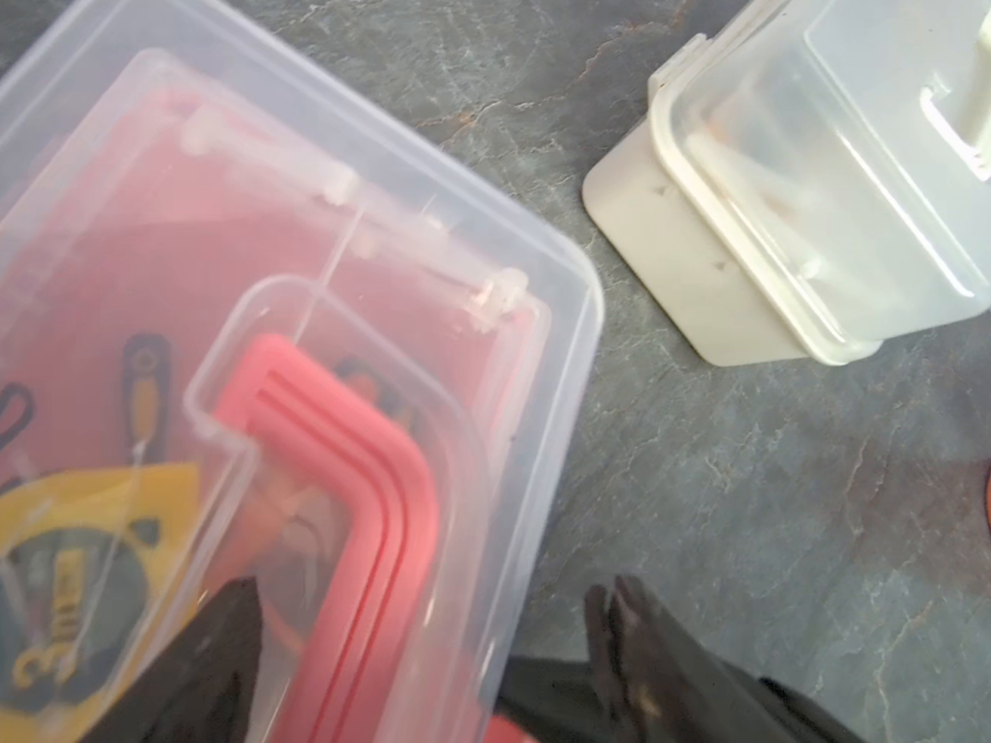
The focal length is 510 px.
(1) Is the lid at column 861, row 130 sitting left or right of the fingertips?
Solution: I'm going with right.
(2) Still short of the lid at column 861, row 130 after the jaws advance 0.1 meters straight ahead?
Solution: yes
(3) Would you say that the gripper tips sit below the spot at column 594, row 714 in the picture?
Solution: No.
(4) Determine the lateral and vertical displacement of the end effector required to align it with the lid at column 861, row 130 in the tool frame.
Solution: Move the gripper 0.169 meters right and 0.061 meters up.
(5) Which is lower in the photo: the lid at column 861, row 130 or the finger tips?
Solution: The finger tips are lower in the photo.
